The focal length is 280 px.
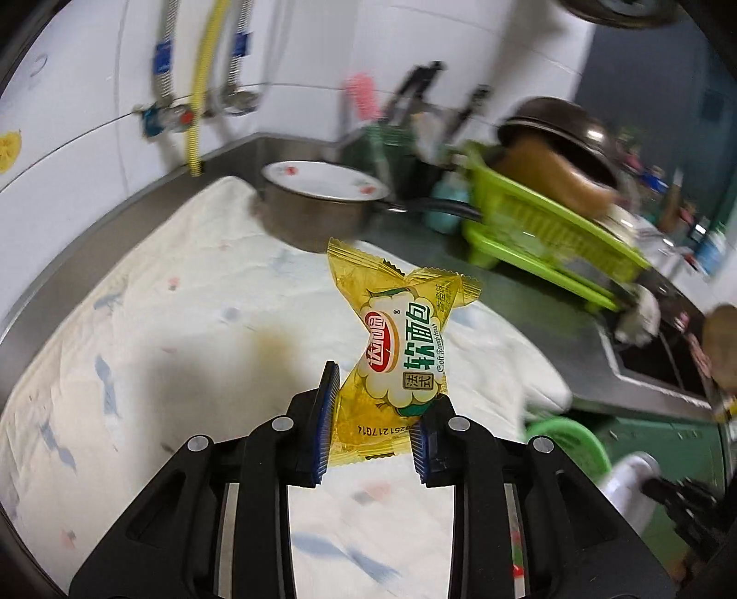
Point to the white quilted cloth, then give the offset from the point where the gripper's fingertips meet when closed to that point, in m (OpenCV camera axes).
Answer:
(184, 322), offset (-0.216, -0.006, 0.146)

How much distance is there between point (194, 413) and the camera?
0.698 feet

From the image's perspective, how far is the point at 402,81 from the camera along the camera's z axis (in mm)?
535

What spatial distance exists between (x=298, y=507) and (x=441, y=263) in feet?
1.37

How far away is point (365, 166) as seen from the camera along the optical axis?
0.52 metres

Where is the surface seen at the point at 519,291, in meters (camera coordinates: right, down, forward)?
(0.275, -0.012, 0.475)

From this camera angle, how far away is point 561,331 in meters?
0.42

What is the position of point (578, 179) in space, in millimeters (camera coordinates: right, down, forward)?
(321, -183, 325)

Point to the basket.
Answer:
(566, 442)

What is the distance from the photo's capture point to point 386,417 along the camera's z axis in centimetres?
7.9

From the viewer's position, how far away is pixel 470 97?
51.7 cm

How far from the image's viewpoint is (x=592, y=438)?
0.34 m

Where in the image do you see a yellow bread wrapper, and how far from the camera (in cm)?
(395,349), 8.3 cm

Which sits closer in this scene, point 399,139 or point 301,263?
point 301,263

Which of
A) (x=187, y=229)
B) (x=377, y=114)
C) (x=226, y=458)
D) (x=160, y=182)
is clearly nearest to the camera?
(x=226, y=458)

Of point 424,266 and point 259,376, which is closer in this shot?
point 259,376

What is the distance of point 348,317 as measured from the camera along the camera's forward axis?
13.26 inches

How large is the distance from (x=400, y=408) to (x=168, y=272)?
0.37 m

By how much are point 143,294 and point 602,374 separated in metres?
0.73
